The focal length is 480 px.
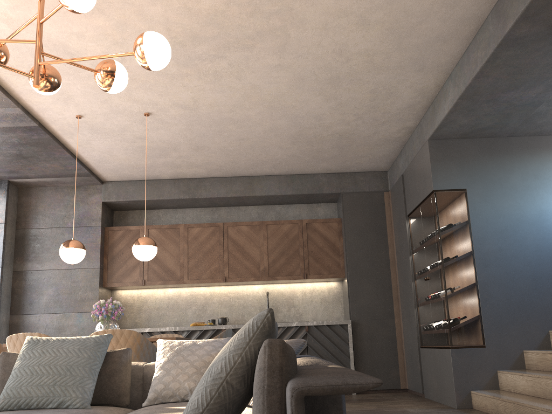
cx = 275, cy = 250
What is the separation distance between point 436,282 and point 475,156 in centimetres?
140

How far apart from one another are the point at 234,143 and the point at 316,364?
407 cm

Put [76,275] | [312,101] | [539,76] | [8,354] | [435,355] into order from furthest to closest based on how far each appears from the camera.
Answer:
[76,275] → [435,355] → [312,101] → [539,76] → [8,354]

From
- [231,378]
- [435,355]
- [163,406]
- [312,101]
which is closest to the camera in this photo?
[231,378]

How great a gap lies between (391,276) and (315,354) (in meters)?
1.48

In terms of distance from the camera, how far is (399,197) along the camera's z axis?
6201 mm

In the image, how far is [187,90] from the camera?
14.8 feet

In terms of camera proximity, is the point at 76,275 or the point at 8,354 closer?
the point at 8,354

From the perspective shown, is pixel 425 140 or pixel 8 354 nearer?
pixel 8 354

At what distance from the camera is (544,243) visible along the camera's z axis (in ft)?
16.0

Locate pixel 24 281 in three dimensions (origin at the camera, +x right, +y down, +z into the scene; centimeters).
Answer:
(-345, 42, 652)

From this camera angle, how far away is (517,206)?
16.2ft

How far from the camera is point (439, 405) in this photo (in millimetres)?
4880

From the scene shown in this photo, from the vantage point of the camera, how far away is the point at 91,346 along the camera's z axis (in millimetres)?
2756

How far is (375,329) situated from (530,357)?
2.13 meters

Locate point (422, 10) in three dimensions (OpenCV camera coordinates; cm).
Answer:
(109, -178, 353)

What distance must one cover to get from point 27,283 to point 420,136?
544 cm

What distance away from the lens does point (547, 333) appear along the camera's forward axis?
15.4 feet

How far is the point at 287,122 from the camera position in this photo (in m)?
5.21

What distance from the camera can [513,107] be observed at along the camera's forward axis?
4.43 m

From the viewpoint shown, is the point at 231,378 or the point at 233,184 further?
the point at 233,184

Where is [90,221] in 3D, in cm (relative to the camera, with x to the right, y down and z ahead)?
(-260, -41, 669)

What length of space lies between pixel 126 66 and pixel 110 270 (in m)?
3.37
